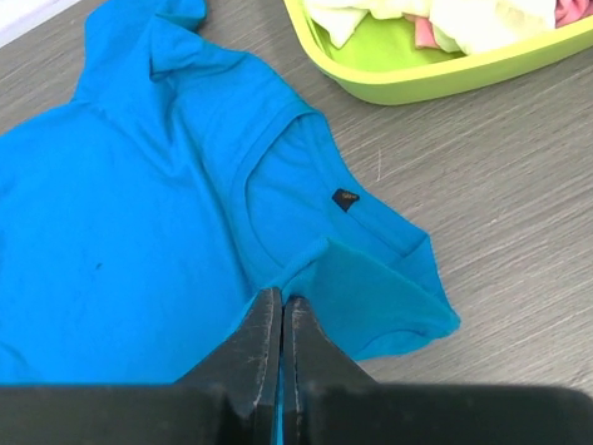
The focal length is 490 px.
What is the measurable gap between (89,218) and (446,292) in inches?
12.17

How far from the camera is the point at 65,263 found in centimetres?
42.8

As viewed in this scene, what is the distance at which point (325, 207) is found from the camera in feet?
1.283

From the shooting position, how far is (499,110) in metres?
0.385

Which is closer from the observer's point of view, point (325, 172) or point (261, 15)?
point (325, 172)

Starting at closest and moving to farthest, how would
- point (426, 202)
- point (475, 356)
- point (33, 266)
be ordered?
point (475, 356)
point (426, 202)
point (33, 266)

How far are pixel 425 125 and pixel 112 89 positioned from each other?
279 mm

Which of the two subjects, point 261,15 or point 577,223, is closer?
point 577,223

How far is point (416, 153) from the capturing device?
1.278 ft

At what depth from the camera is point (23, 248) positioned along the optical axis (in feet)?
1.447

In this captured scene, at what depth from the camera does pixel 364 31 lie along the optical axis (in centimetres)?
42.5

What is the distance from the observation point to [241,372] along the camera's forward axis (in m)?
0.084

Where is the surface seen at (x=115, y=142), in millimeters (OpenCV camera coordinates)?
(-164, -73, 448)

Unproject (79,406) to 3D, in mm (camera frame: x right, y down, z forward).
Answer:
(-15, 13, 32)

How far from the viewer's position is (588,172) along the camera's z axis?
358 millimetres

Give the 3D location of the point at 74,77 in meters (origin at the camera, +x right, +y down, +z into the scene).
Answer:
(-0.219, -0.143, 0.488)

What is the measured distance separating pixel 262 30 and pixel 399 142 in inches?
6.60

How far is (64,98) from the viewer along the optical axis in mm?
483

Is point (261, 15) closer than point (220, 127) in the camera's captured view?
No

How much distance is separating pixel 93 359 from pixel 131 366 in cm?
3.6

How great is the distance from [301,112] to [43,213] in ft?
0.833

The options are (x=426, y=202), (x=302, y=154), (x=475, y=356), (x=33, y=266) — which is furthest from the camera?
(x=33, y=266)

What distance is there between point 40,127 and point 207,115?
169 millimetres
